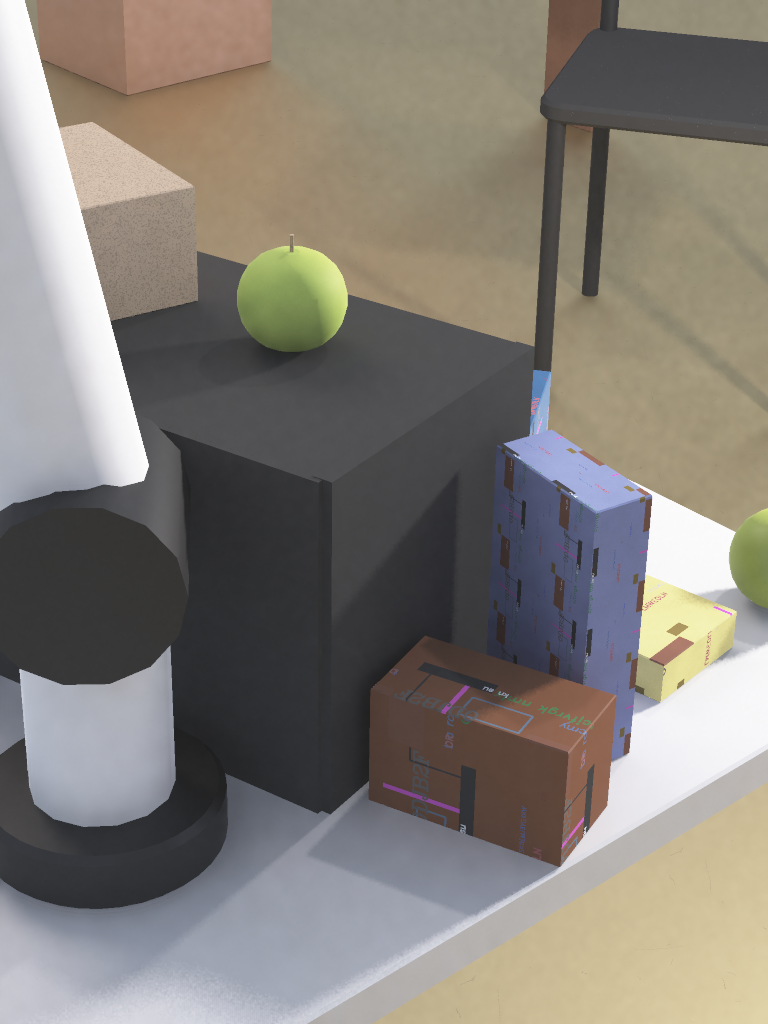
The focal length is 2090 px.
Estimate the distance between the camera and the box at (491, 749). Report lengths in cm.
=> 111.4 cm
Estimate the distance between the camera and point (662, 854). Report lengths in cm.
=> 225.8 cm
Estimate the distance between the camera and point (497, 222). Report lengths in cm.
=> 386.7 cm
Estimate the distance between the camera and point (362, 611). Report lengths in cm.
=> 112.7 cm
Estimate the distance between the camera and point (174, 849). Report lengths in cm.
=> 108.7 cm
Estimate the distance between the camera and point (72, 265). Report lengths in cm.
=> 96.0 cm
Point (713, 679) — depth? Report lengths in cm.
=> 128.8 cm
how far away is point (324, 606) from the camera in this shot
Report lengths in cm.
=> 110.0 cm
